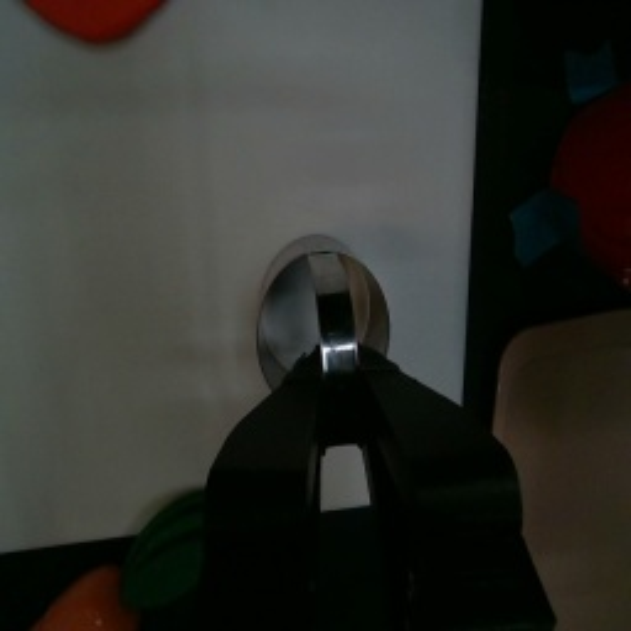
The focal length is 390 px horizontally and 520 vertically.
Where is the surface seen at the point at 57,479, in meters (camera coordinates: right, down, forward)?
(-0.132, 0.063, 0.196)

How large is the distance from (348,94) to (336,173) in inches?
1.06

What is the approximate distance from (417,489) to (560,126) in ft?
0.580

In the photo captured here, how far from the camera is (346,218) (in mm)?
184

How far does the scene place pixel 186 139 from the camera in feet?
0.566

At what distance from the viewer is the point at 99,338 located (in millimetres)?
185

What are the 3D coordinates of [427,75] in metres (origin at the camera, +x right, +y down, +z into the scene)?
(0.053, -0.085, 0.181)

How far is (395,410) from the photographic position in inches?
3.65

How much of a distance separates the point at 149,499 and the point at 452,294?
0.178 m

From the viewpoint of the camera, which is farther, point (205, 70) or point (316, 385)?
point (205, 70)

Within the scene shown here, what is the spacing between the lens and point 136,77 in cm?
16.6

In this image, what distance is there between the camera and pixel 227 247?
0.183m

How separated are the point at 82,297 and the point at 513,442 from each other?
0.231 m

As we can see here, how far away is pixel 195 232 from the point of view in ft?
0.592

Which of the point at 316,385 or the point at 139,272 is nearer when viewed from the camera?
the point at 316,385

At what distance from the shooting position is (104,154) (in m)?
0.171

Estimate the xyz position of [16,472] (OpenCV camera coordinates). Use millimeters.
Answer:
(-151, 59, 193)

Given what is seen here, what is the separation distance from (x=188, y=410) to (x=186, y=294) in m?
0.045

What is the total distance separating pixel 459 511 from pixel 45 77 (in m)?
0.198

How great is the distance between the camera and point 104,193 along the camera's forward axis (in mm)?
174
